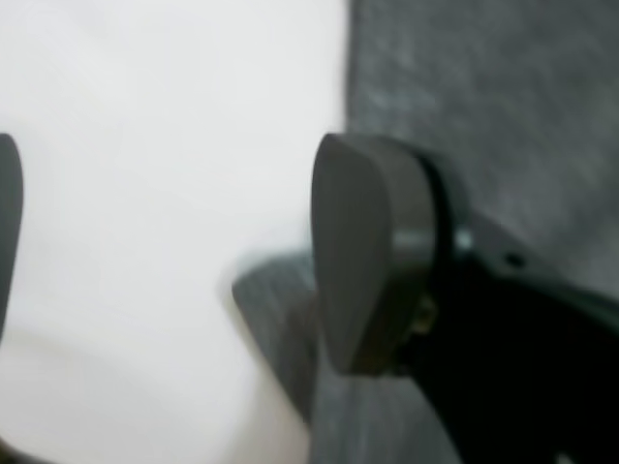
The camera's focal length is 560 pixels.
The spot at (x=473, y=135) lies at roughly 22.6 centimetres from the camera.
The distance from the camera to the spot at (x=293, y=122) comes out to 24.4 centimetres.
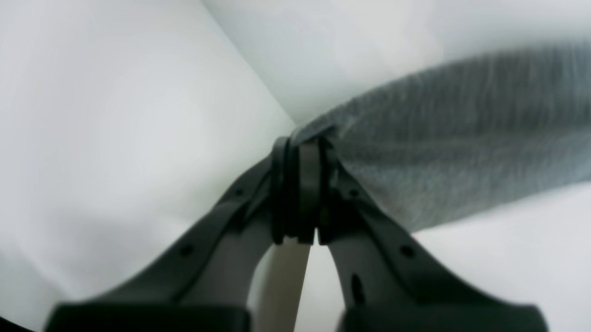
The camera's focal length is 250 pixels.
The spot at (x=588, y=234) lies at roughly 33.0 centimetres from the camera.
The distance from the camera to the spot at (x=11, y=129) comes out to 26.1 centimetres.
